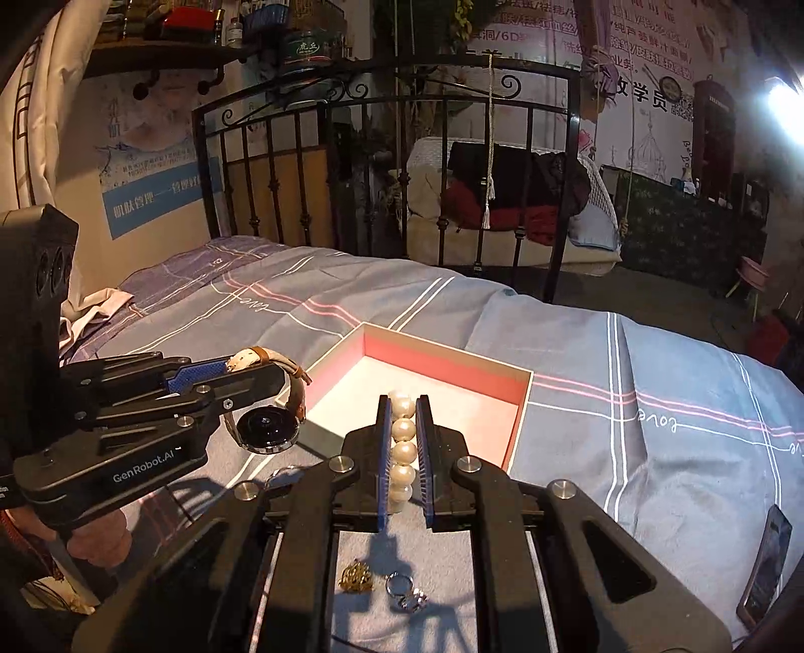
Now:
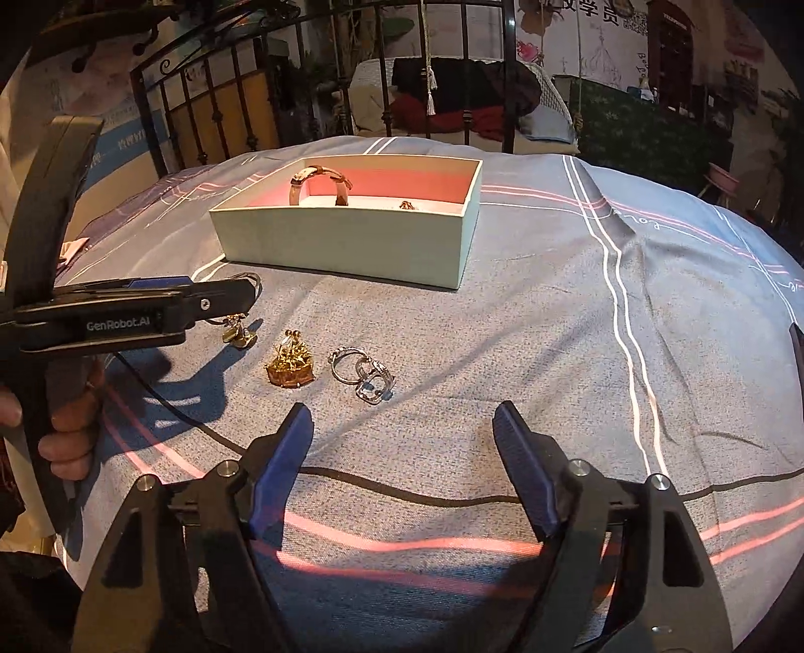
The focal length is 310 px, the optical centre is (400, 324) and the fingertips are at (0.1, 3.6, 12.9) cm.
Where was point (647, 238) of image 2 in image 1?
[657, 458]
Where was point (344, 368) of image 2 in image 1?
[395, 585]
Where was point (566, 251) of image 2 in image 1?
[583, 477]
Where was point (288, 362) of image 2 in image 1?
[356, 579]
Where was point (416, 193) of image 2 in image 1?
[469, 385]
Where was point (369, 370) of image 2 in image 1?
[411, 591]
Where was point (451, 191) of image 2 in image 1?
[503, 389]
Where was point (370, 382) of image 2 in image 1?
[411, 599]
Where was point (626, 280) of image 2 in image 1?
[623, 506]
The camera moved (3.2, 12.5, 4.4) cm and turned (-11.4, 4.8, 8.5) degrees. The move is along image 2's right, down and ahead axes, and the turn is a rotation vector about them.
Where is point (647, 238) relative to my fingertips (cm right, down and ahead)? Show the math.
Same point in image 1: (657, 458)
Lens distortion: too large to triangulate
Depth ≈ 20.0 cm
Right of the camera ≈ 21.7 cm
Down from the camera ≈ -7.6 cm
From the fingertips = (right, down, depth) - fingertips = (21.7, -7.6, 20.0) - (0.1, 3.6, 12.9) = (21.6, -11.2, 7.1) cm
Would closing now pinch that exact spot? no
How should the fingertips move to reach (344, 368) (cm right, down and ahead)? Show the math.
Same point in image 1: (395, 585)
Lens distortion: too large to triangulate
Depth ≈ 14.5 cm
Right of the camera = (x - centre x) * depth / focal length = (344 - 400) * 14.5 / 310 = -2.6 cm
Down from the camera = (y - centre y) * depth / focal length = (368 - 324) * 14.5 / 310 = 2.1 cm
From the fingertips = (right, down, depth) - fingertips = (-2.6, 2.1, 14.5) - (0.1, 3.6, 12.9) = (-2.7, -1.5, 1.6) cm
Would closing now pinch that exact spot? no
